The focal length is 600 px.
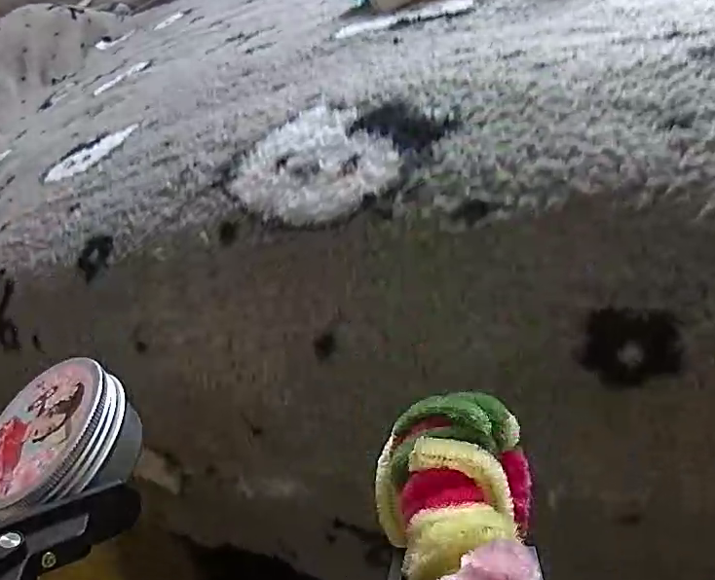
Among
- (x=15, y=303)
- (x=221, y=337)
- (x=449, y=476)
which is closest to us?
(x=449, y=476)

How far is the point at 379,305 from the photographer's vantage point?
194mm

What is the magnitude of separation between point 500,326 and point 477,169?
0.051 meters

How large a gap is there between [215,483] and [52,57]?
102.6 centimetres

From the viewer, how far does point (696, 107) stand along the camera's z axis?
16.8 cm

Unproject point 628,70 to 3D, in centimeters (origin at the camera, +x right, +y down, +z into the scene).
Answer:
(9.5, -8.7, 19.8)

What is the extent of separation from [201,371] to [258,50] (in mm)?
283

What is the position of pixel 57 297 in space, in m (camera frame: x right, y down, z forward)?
(-0.159, -0.004, 0.292)

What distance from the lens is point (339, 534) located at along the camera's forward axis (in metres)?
0.285

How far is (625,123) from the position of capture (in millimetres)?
175

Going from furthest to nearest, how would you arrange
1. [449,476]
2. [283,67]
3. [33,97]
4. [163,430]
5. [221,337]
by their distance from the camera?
[33,97]
[283,67]
[163,430]
[221,337]
[449,476]

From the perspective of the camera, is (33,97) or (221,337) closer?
(221,337)

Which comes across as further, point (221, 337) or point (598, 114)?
point (221, 337)

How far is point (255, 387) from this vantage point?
23.2 cm

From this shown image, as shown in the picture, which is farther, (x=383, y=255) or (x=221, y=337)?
(x=221, y=337)

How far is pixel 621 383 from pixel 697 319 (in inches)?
1.16

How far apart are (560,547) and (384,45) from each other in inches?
10.76

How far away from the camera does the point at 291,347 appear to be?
0.215 metres

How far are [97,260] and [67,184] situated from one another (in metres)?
0.124

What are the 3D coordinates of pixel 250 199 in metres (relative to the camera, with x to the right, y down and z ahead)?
(-0.042, -0.036, 0.233)

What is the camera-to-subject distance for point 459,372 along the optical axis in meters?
0.184

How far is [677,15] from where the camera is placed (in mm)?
238

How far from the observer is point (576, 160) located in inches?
6.77
